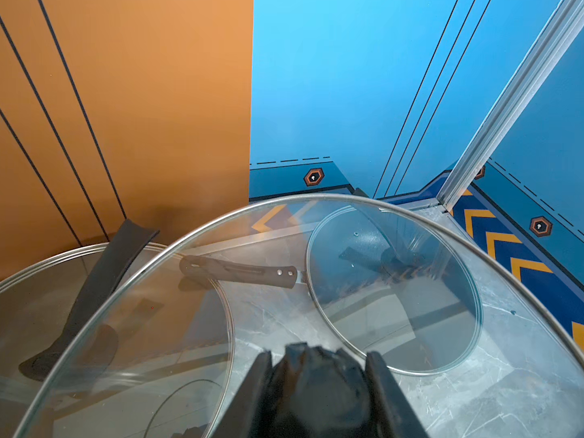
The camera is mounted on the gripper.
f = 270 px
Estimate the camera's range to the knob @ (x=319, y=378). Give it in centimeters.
Somewhere near 7.7 centimeters.
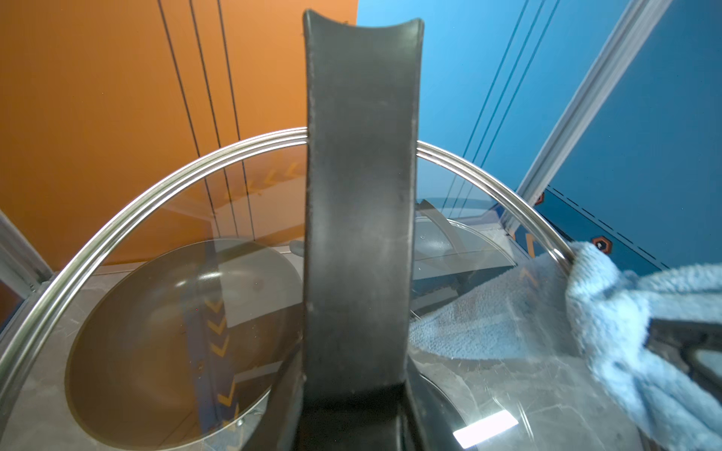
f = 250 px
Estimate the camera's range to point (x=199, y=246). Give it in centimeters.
Somewhere near 47.8 centimeters.
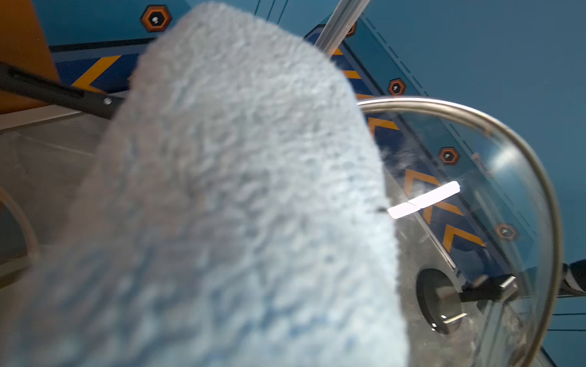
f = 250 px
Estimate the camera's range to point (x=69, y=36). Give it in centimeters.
Somewhere near 31.1 centimeters.
